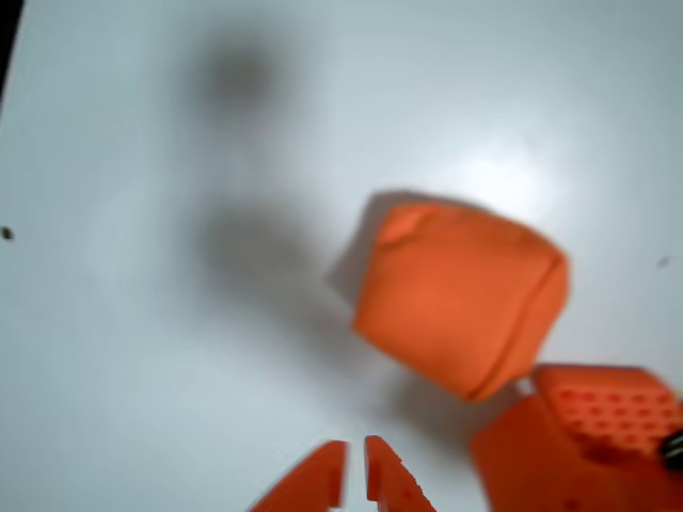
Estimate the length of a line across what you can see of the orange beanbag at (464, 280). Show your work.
Actual size ≈ 6.6 cm
Edges: (418, 371), (497, 216)
Size in the image = √((497 − 418)² + (371 − 216)²) = 174 px
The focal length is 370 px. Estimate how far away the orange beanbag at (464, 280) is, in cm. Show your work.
Distance from the camera = focal length × actual size / size in the image = 370 × 6.6 / 174 = 14.0 cm
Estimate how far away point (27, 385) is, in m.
0.250
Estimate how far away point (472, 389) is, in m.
0.136
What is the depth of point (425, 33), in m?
0.153
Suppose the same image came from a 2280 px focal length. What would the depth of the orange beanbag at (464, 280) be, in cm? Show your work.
Distance from the camera = focal length × actual size / size in the image = 2280 × 6.6 / 174 = 86.5 cm
